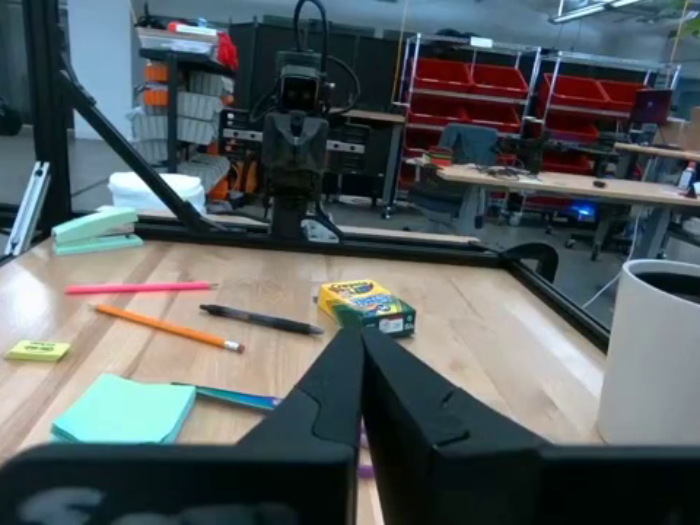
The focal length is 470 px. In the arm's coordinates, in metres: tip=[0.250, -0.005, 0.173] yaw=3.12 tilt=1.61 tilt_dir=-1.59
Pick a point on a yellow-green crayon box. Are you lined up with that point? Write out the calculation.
Yellow-green crayon box: at (359, 304)
Where the gripper would land, going straight down: below the image
Gap right in the image: about 0.056 m
Gap up in the image: about 0.381 m
Image right, in the arm's axes = (cos(yaw), sin(yaw)) = (cos(3.12), sin(3.12)) = (-1.000, 0.022)
Image up, in the arm's axes = (-sin(yaw), cos(yaw)) = (-0.022, -1.000)
Move = gap right * image right + gap up * image up = 0.056 * (-1.000, 0.022) + 0.381 * (-0.022, -1.000) = (-0.064, -0.380) m
Goal = tip + move = (0.250, -0.005) + (-0.064, -0.380) = (0.186, -0.385) m
Distance to move = sqrt((-0.064)^2 + (-0.380)^2) = 0.385 m
Lined up (within 0.02 m)? 0.385 >= 0.02, so no
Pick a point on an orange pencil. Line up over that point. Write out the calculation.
Orange pencil: at (142, 320)
Where the gripper would land, going straight down: below the image
Gap right in the image: about -0.171 m
Gap up in the image: about 0.347 m
Image right, in the arm's axes = (cos(yaw), sin(yaw)) = (cos(3.12), sin(3.12)) = (-1.000, 0.022)
Image up, in the arm's axes = (-sin(yaw), cos(yaw)) = (-0.022, -1.000)
Move = gap right * image right + gap up * image up = -0.171 * (-1.000, 0.022) + 0.347 * (-0.022, -1.000) = (0.163, -0.351) m
Goal = tip + move = (0.250, -0.005) + (0.163, -0.351) = (0.413, -0.356) m
Distance to move = sqrt(0.163^2 + (-0.351)^2) = 0.387 m
Lined up already (within 0.02 m)? 0.387 >= 0.02, so no
